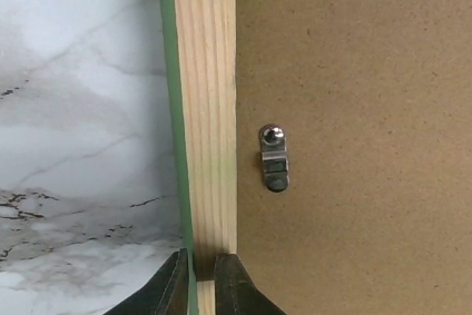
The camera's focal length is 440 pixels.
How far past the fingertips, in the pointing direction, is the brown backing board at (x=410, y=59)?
4.6 cm forward.

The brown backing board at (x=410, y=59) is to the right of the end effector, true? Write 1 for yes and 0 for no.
1

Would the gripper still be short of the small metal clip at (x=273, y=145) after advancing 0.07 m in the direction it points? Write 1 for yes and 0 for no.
0

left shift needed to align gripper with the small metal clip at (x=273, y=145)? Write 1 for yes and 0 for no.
0

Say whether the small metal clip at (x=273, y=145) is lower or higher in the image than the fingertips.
Higher.

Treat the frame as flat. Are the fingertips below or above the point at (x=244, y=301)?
Above.

